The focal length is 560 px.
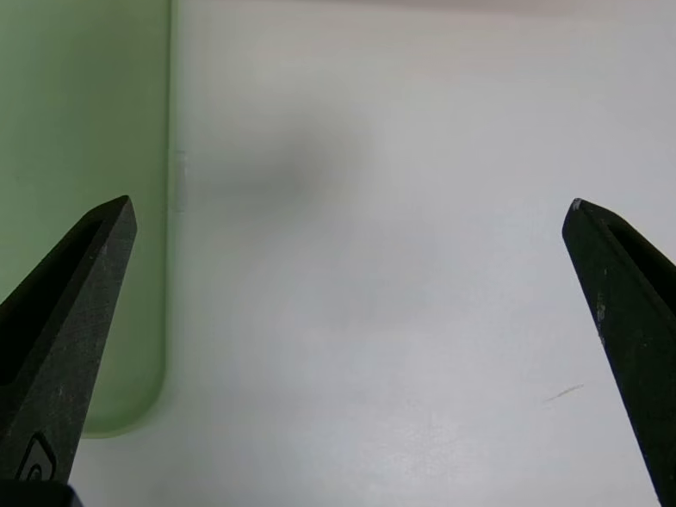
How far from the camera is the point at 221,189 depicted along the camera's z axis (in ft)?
0.918

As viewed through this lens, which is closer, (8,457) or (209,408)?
(8,457)

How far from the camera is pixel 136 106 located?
0.904ft

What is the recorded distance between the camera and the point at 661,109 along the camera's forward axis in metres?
0.302

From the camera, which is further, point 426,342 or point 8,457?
point 426,342

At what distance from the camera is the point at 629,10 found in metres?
0.302

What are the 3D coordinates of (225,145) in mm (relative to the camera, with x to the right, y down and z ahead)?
(-58, -55, 280)

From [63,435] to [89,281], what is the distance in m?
0.024

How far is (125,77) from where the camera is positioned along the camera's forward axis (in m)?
0.275

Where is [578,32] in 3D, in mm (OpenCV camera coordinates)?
(126, -117, 299)

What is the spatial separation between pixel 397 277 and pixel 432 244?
0.082 ft

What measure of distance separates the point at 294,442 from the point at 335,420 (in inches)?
0.91

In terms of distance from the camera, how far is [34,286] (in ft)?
0.277

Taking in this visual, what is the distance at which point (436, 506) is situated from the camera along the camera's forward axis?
28.6 centimetres

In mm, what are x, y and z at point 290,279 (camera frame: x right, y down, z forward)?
(-24, 13, 282)

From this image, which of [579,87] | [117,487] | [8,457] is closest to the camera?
[8,457]

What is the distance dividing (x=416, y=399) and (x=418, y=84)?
161mm

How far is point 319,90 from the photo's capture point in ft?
0.937

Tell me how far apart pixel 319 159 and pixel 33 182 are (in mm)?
145

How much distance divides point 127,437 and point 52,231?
110 millimetres

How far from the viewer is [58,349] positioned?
7.7 centimetres

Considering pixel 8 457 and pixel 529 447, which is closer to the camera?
pixel 8 457

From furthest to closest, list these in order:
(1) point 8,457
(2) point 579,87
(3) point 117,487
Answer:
(2) point 579,87 → (3) point 117,487 → (1) point 8,457
